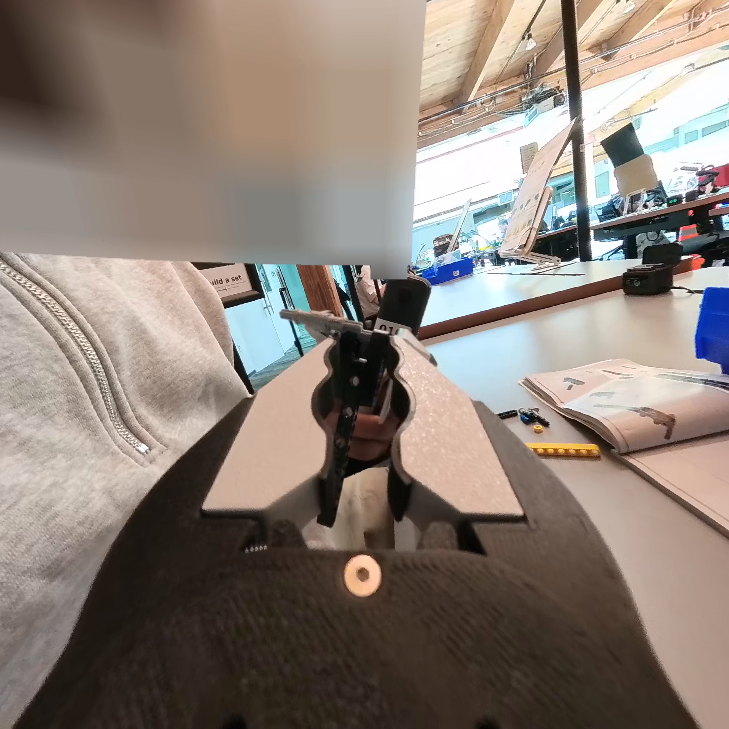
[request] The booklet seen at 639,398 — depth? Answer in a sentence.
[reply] Relative to the camera, the booklet seen at 639,398 sits at a depth of 28.2 centimetres.
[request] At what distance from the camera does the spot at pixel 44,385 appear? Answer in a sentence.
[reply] The photo places the spot at pixel 44,385 at a depth of 14.3 centimetres.
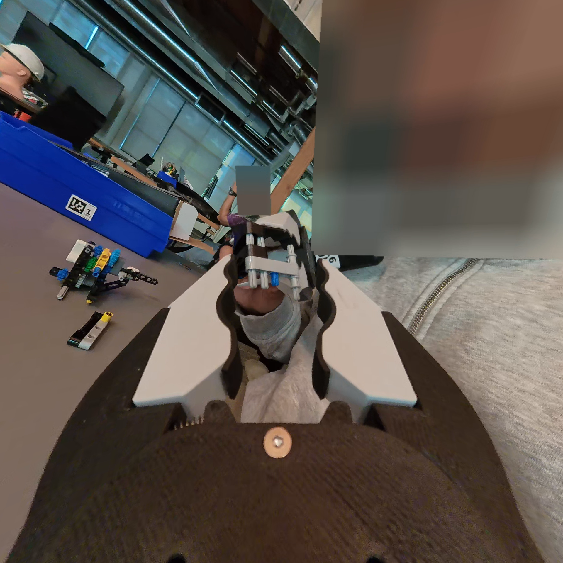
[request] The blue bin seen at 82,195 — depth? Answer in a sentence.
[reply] Relative to the camera, the blue bin seen at 82,195 sits at a depth of 42.3 centimetres.
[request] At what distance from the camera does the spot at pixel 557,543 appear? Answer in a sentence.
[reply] The photo places the spot at pixel 557,543 at a depth of 10.6 centimetres.
